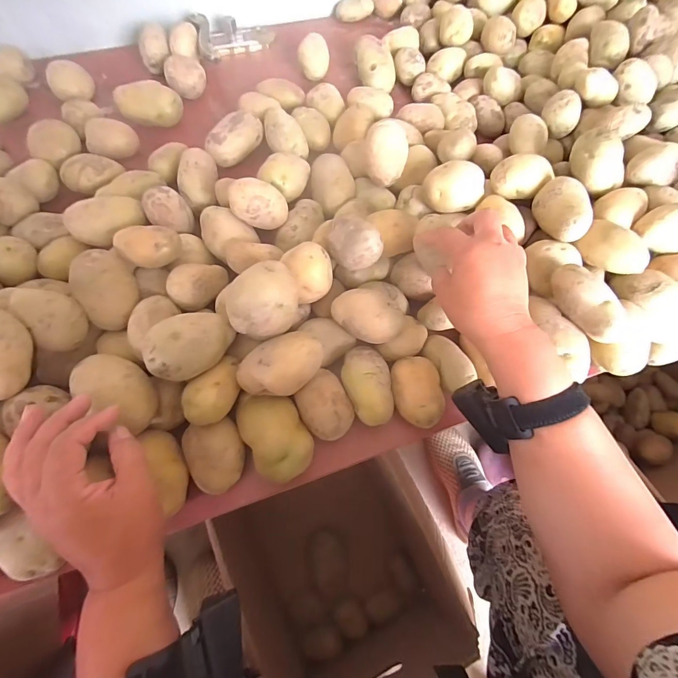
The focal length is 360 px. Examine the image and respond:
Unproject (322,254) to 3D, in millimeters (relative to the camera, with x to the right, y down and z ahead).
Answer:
(-18, -90, 384)

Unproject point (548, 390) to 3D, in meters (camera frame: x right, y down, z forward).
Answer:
(0.166, 0.041, 0.286)

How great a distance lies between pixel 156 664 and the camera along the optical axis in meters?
0.243

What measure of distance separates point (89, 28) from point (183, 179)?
0.374m

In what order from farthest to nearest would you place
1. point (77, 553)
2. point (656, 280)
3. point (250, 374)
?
point (656, 280) → point (250, 374) → point (77, 553)

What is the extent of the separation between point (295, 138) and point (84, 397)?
16.55 inches

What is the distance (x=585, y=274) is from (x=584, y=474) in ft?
0.651

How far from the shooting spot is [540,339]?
302mm

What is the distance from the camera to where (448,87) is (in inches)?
22.99

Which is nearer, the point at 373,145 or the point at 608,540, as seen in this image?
the point at 608,540

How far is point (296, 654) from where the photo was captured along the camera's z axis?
0.609 metres

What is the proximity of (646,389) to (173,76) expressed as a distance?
3.654 ft

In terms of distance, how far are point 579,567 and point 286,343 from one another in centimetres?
29.5

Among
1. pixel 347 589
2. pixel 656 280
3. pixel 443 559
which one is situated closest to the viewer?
pixel 656 280

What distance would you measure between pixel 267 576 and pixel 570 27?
110.1 cm

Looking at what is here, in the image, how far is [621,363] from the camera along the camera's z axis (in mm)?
383

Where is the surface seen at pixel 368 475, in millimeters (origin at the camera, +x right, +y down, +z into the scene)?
(61, 282, 743)

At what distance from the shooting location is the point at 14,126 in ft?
1.743

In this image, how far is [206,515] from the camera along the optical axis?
36.8 centimetres

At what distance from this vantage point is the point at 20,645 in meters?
0.488

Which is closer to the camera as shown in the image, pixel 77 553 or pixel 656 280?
pixel 77 553

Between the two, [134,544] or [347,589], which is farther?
[347,589]

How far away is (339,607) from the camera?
25.66 inches
